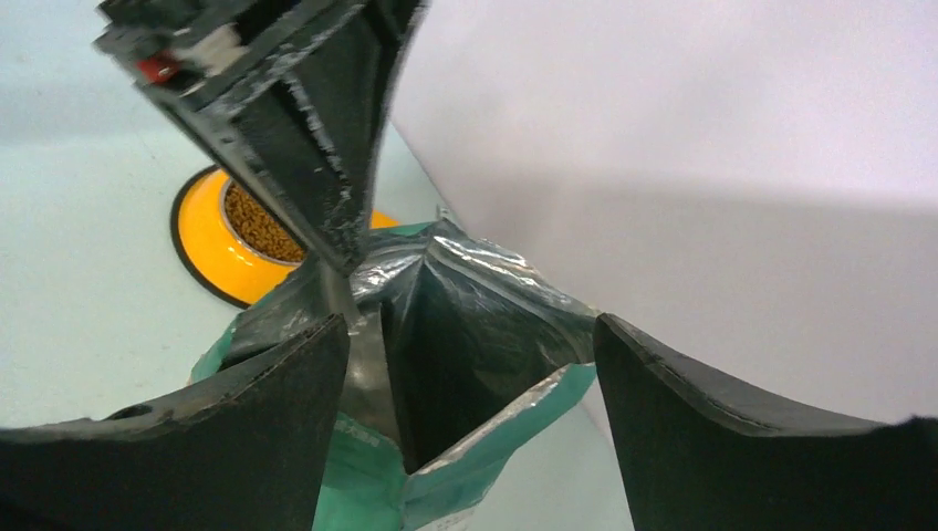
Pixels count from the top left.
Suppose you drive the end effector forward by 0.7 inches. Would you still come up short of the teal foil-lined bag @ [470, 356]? yes
